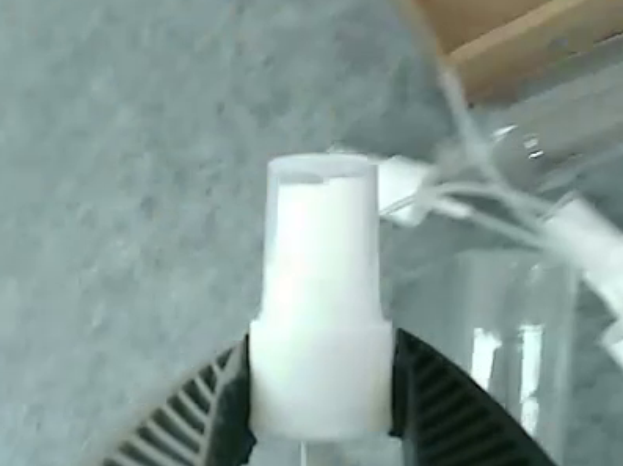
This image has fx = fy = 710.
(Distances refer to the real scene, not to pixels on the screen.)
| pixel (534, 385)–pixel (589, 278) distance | 4.4 centimetres |
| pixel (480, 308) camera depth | 26.5 centimetres |
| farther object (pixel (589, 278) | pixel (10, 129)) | pixel (10, 129) |
